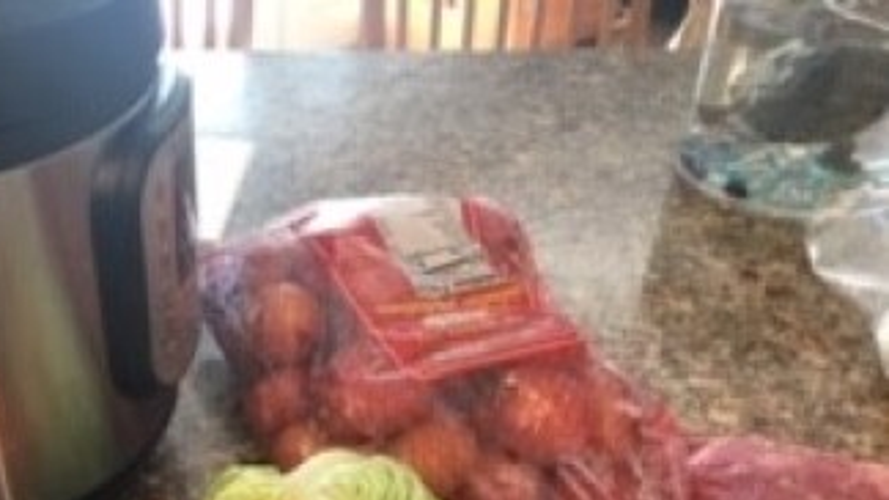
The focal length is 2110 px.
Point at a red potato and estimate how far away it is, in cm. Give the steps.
Position in the image: (369, 396)
Opposite edges: (319, 388), (429, 407)
Size in the image = √((429 - 319)² + (407 - 388)²) = 112 px
Real size ≈ 5.1 cm
Depth = focal length × real size / size in the image = 2110 × 5.1 / 112 = 96.1 cm
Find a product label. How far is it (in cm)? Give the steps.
Position in the image: (443, 287)
Opposite edges: (319, 234), (577, 344)
Size in the image = √((577 - 319)² + (344 - 234)²) = 280 px
Real size ≈ 13.3 cm
Depth = focal length × real size / size in the image = 2110 × 13.3 / 280 = 100.2 cm
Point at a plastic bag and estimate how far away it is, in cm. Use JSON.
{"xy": [459, 416], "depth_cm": 96.1}
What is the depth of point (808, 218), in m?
1.22
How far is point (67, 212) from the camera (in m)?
0.87
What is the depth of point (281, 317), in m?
1.01
